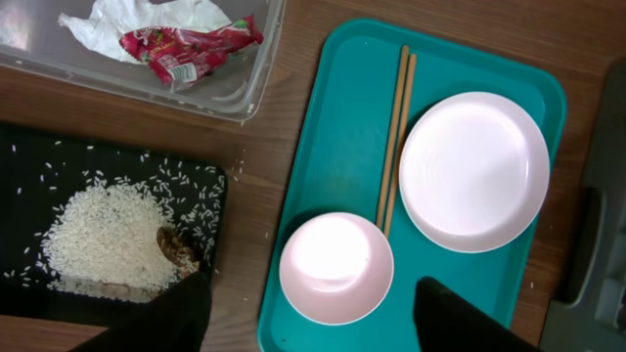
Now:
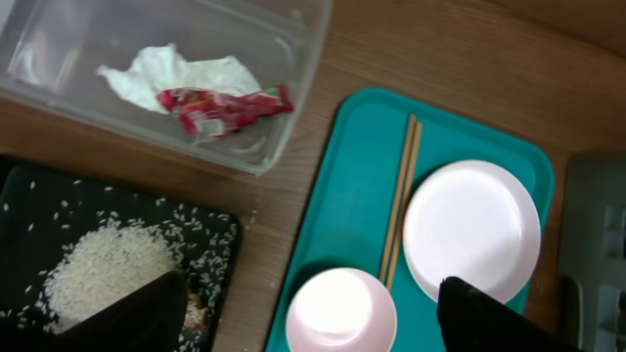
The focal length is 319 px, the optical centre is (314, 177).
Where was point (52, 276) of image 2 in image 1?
[47, 237]
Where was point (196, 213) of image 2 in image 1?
[181, 167]
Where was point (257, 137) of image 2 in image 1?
[238, 83]
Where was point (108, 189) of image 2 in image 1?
[90, 147]
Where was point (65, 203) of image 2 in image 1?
[48, 165]
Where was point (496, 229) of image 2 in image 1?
[501, 166]
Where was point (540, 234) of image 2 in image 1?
[549, 168]
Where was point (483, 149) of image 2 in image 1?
[486, 80]
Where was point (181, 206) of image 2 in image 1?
[166, 161]
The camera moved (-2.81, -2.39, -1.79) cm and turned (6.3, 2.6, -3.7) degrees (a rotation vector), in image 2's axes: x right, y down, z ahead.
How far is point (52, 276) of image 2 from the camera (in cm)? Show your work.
Match in image 1: (47, 237)
Lens distortion: small
Corrected for the turn = (47, 237) rotated by (-6.3, -2.6, 3.7) degrees = (9, 258)
Shift in x = 9 - 52 = -43 px
Pixels from centre = 9 - 314 = -305 px
Depth = (focal length · move right - pixels from centre · move ahead) / shift = (319 · (-2.81) - (-305) · (-1.79)) / (-43) = (-896.39 - 545.95) / (-43) = -1442.34 / (-43) = 33.5 cm
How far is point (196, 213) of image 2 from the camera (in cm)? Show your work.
Match in image 1: (181, 167)
Lens distortion: small
Corrected for the turn = (181, 167) rotated by (-6.3, -2.6, 3.7) degrees = (163, 193)
Shift in x = 163 - 196 = -33 px
Pixels from centre = 163 - 314 = -151 px
Depth = (focal length · move right - pixels from centre · move ahead) / shift = (319 · (-2.81) - (-151) · (-1.79)) / (-33) = (-896.39 - 270.29) / (-33) = -1166.68 / (-33) = 35.4 cm
